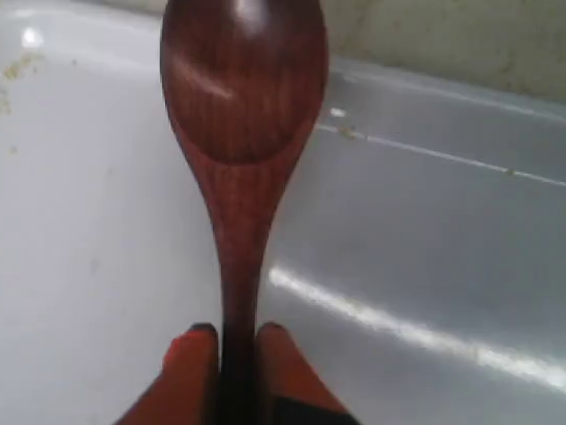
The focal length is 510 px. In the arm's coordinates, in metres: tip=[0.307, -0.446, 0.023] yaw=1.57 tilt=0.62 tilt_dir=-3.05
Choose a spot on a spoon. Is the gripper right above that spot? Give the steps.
Spoon: pixel (244, 93)
Spot straight below the gripper: (240, 360)
Error right in the picture ≈ 0.002 m
Error up in the picture ≈ 0.053 m
Picture right, in the arm's axes = (cos(yaw), sin(yaw)) = (cos(1.57), sin(1.57)) = (0.001, 1.000)
Picture up, in the arm's axes = (-sin(yaw), cos(yaw)) = (-1.000, 0.001)
Move = error right × picture right + error up × picture up = 0.002 × (0.001, 1.000) + 0.053 × (-1.000, 0.001) = (-0.053, 0.002) m
Target = tip + move = (0.307, -0.446) + (-0.053, 0.002) = (0.254, -0.444) m
Distance to move = √((-0.053)² + 0.002²) = 0.053 m
Lined up (within 0.02 m)? 0.053 ≥ 0.02, so no
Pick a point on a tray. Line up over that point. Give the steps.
Tray: pixel (60, 259)
Spot straight below the gripper: (240, 360)
Error right in the picture ≈ -0.056 m
Error up in the picture ≈ 0.029 m
Picture right, in the arm's axes = (cos(yaw), sin(yaw)) = (cos(1.57), sin(1.57)) = (0.001, 1.000)
Picture up, in the arm's axes = (-sin(yaw), cos(yaw)) = (-1.000, 0.001)
Move = error right × picture right + error up × picture up = -0.056 × (0.001, 1.000) + 0.029 × (-1.000, 0.001) = (-0.029, -0.056) m
Target = tip + move = (0.307, -0.446) + (-0.029, -0.056) = (0.278, -0.502) m
Distance to move = √((-0.029)² + (-0.056)²) = 0.063 m
Lined up before the move (within 0.02 m)? 0.063 ≥ 0.02, so no
